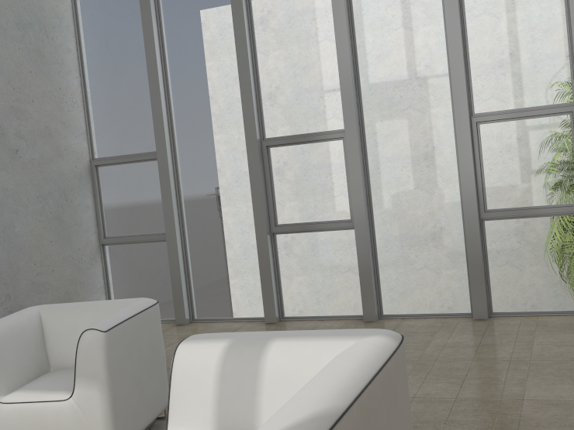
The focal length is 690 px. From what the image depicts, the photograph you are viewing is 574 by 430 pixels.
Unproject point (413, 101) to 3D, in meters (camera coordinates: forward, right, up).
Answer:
(5.53, 1.03, 0.92)

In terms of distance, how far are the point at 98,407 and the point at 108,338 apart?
32 cm

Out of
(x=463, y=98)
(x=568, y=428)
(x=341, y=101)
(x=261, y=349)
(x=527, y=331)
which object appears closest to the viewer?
(x=261, y=349)

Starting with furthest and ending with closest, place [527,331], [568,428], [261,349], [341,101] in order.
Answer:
1. [341,101]
2. [527,331]
3. [568,428]
4. [261,349]

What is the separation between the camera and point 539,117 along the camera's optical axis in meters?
5.16

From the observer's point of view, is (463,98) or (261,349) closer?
(261,349)

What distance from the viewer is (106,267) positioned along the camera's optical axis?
6873mm

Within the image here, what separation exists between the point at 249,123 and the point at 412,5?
5.58ft

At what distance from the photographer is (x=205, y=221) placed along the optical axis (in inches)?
252

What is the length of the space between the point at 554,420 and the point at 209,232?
3.76 metres

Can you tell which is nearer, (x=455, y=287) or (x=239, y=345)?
(x=239, y=345)

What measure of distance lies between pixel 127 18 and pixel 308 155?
221 cm

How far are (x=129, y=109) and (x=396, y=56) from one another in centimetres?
262

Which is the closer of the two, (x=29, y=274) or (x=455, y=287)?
(x=455, y=287)

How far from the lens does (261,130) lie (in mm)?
6059

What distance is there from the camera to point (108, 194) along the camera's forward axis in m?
6.78

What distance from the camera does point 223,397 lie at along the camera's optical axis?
270cm

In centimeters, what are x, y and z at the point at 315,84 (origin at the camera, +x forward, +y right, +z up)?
(584, 24, 112)

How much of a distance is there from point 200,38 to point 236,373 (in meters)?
4.20

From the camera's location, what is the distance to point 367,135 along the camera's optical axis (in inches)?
225

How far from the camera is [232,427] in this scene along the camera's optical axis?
8.79ft

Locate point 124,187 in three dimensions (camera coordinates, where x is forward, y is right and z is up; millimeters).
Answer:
(6700, -1554, 263)

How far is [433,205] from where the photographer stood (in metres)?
5.56
